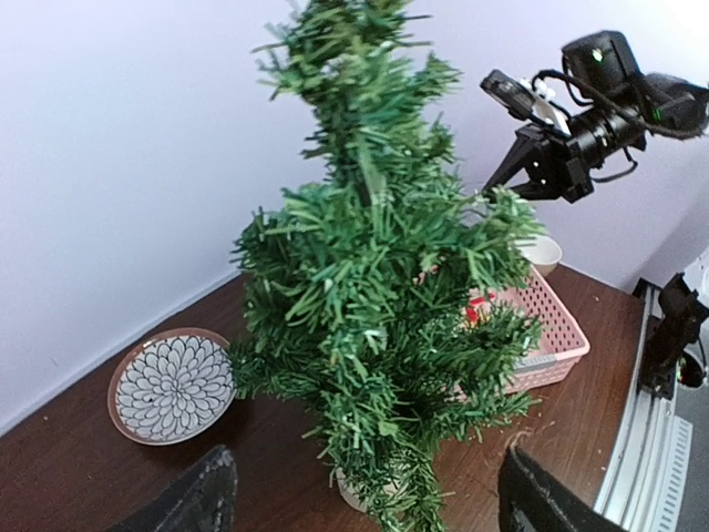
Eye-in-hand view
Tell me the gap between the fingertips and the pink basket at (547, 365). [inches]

16.2 in

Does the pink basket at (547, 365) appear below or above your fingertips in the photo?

above

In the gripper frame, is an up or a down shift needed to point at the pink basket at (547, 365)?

down

